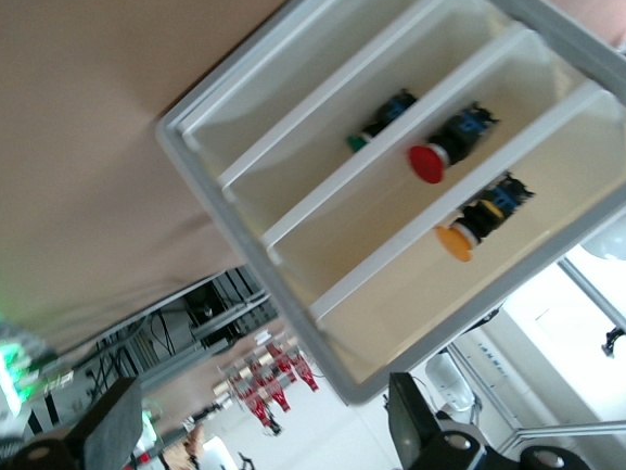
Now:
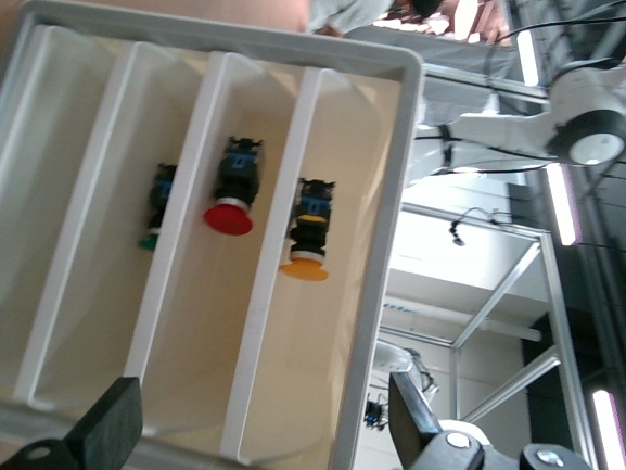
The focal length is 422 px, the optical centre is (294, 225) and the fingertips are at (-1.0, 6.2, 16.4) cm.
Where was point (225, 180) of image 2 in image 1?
[445, 132]
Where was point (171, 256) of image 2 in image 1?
[367, 163]
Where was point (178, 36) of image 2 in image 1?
out of view
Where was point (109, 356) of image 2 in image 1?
[277, 200]
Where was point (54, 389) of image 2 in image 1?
[240, 192]
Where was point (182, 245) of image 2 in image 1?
[379, 160]
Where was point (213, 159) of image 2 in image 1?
[449, 110]
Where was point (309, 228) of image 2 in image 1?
[483, 214]
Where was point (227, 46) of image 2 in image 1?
[533, 23]
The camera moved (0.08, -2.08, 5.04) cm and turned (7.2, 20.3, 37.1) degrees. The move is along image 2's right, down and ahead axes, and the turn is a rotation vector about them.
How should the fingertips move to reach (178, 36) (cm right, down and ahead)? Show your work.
Match in image 1: out of view, so can't triangulate
Depth ≈ 28.4 cm
Right of the camera = (x − centre x) × depth ÷ focal length = (178 − 294) × 28.4 ÷ 422 = -7.8 cm
Down from the camera = (y − centre y) × depth ÷ focal length = (36 − 225) × 28.4 ÷ 422 = -12.7 cm
Offset = (right, down, depth) − fingertips = (-7.8, -12.7, 28.4) − (-1.0, 6.2, 16.4) = (-6.8, -18.9, 12.0) cm
Between the fingers? no
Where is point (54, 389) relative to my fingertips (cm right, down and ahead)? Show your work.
Match in image 1: (240, 192)
Lens distortion: small
Without the rotation = (240, 192) rotated by (-7.2, -20.3, -37.1) degrees = (91, 337)
Parallax in y = 337 − 389 = -52 px
Pixels from centre = 337 − 225 = 112 px
Depth = (focal length × move down − pixels from centre × move ahead) ÷ parallax = (422 × (-2.08) − 112 × 5.04) ÷ (-52) = (-877.76 − 564.48) ÷ (-52) = -1442.24 ÷ (-52) = 27.7 cm
Right of the camera ≈ -15.9 cm
Down from the camera ≈ 10.9 cm
Offset = (right, down, depth) − fingertips = (-15.9, 10.9, 27.7) − (-1.0, 6.2, 16.4) = (-14.9, 4.7, 11.3) cm
Between the fingers? no
